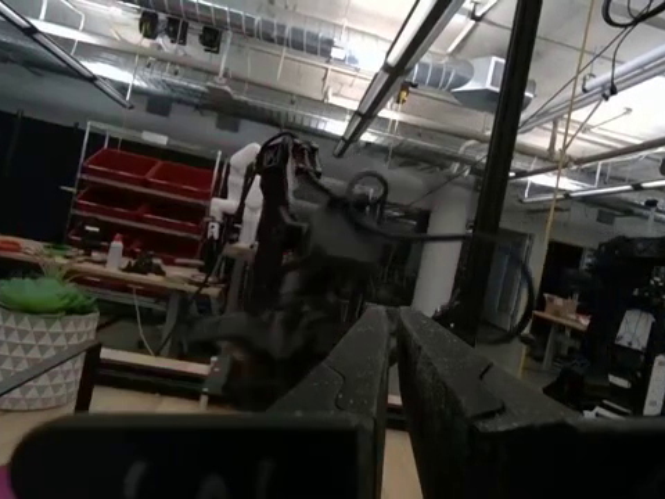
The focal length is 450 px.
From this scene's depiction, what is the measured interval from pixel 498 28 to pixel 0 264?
340.6 centimetres

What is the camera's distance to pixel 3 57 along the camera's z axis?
13.310 ft

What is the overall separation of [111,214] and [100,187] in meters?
0.242

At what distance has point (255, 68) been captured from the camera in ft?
13.141

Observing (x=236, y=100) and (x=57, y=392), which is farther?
(x=236, y=100)

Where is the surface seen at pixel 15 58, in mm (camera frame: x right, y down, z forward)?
(-2768, -1671, 4074)

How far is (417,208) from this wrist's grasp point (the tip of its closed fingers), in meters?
4.662

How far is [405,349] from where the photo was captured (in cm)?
9.4

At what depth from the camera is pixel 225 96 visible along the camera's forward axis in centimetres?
426.7

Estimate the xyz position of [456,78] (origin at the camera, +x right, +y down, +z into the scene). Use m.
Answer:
(0.900, -1.237, 3.196)

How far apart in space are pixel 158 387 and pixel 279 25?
3114mm

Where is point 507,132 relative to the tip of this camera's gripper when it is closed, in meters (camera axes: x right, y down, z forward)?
(0.274, -0.214, 0.618)

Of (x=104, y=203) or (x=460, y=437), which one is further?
(x=104, y=203)

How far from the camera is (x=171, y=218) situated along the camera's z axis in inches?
141.64

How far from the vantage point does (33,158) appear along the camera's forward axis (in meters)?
3.520

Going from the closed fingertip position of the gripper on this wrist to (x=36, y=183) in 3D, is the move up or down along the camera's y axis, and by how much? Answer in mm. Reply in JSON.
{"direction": "up", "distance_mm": 517}

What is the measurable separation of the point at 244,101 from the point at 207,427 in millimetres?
4552

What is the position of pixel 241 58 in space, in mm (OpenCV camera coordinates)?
(-788, -1670, 3982)

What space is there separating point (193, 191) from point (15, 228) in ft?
4.218

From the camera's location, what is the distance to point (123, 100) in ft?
13.711

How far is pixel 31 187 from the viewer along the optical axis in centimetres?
348.4

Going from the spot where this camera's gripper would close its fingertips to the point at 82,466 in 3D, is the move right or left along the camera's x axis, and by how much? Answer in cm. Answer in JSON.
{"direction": "left", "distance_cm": 3.6}

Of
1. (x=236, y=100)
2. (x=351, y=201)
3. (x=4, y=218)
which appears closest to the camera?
(x=351, y=201)

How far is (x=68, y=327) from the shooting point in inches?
24.21

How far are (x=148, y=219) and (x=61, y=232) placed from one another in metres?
0.634

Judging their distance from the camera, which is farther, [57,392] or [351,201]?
[57,392]

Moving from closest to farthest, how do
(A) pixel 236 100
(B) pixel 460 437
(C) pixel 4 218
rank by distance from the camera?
(B) pixel 460 437 < (C) pixel 4 218 < (A) pixel 236 100
